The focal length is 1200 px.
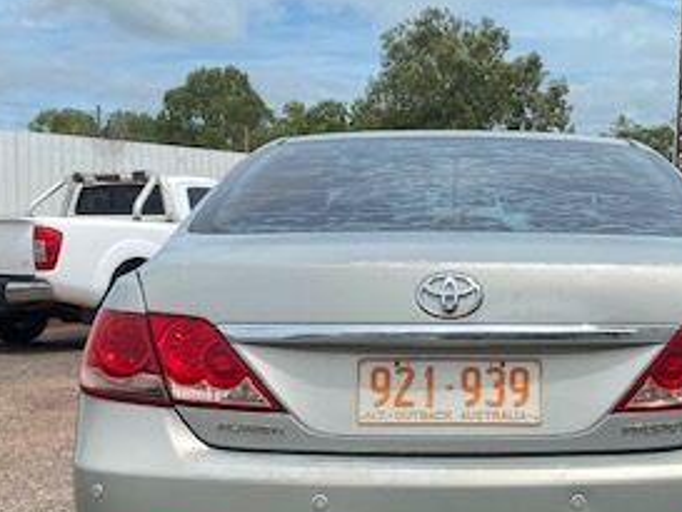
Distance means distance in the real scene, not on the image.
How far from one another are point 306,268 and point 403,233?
0.32 meters

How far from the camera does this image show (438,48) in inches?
2388

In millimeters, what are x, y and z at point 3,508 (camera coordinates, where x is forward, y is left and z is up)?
(5326, 1445, -1095)

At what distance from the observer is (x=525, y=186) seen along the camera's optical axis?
3248 millimetres

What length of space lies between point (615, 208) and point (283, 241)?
0.90 metres

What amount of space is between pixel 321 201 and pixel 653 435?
3.75 feet

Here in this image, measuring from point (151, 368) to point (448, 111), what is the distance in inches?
2293

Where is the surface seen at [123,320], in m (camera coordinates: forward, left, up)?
(2.73, 0.47, -0.15)

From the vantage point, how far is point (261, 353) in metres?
2.58

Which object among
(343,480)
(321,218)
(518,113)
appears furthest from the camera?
(518,113)

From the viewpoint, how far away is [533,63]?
202 ft

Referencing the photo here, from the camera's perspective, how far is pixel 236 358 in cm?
259

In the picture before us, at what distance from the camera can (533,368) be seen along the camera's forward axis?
2490 mm

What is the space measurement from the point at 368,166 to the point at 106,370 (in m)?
1.09

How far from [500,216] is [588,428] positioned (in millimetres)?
704

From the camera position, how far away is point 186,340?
104 inches

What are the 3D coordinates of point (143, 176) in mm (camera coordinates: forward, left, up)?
(13321, 2067, 828)

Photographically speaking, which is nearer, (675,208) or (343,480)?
(343,480)

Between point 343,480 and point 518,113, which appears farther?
point 518,113

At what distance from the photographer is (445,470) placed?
8.05 feet

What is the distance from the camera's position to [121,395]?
106 inches

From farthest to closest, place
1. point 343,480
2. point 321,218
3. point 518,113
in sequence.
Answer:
1. point 518,113
2. point 321,218
3. point 343,480
